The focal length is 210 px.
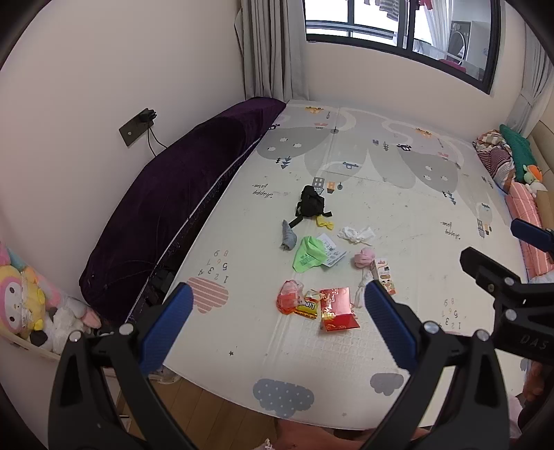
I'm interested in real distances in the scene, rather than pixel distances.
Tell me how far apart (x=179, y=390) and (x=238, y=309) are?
0.815 meters

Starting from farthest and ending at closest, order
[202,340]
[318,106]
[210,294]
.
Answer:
[318,106]
[210,294]
[202,340]

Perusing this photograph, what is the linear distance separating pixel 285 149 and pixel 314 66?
830mm

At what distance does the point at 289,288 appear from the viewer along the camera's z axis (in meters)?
0.552

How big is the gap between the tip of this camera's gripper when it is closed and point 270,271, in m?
0.525

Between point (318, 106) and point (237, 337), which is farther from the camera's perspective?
point (318, 106)

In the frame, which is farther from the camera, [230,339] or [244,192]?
[244,192]

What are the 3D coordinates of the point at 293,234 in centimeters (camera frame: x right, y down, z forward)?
(4.8, 3.1, 68.2)

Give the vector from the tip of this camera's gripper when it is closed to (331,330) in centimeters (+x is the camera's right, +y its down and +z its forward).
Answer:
(13.1, 22.6, 33.7)

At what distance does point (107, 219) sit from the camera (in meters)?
0.636

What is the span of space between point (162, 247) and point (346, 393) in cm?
71.9

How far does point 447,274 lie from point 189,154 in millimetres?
1100

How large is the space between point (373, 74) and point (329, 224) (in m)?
1.241

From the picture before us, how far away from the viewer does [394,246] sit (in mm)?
655

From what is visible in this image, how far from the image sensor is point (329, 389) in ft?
1.385

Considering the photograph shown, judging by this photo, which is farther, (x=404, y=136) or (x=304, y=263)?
(x=404, y=136)

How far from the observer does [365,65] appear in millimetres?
1093

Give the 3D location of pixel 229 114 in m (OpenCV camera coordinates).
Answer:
(-0.266, -0.600, 1.023)

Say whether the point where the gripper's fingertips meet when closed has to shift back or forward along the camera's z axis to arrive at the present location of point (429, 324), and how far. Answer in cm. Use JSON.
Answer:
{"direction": "back", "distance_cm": 6.2}

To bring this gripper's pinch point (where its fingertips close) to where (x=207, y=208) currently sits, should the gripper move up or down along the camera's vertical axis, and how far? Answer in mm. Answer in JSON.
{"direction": "up", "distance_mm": 103}

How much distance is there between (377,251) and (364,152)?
1.851ft

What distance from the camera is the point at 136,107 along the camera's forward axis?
0.629 m

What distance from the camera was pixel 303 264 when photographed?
25.26 inches

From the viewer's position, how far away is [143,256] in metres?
0.584

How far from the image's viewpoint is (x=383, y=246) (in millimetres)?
661

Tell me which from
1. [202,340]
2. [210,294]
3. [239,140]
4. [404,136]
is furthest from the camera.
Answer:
[404,136]

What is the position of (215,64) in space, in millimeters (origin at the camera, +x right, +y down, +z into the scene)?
(-378, -957, 965)
